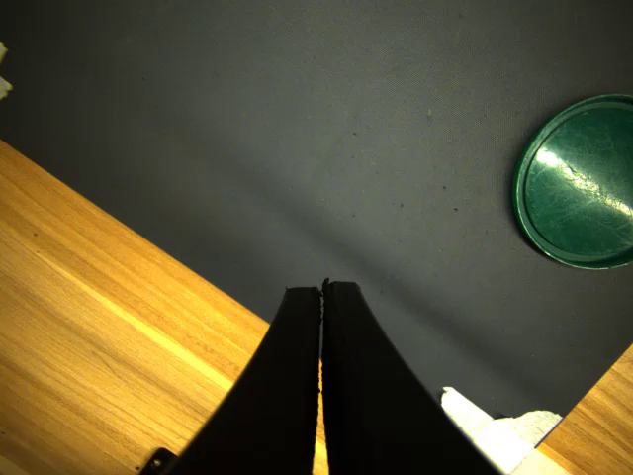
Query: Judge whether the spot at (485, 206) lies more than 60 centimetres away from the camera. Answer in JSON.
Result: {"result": false}
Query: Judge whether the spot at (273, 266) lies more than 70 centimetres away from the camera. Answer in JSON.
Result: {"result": false}
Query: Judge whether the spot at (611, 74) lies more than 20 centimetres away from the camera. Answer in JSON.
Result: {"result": true}
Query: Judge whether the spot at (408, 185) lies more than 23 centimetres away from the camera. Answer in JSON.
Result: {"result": true}
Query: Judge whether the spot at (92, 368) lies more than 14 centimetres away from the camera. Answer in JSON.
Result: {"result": true}
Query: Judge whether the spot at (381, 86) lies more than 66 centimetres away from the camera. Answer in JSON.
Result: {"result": false}
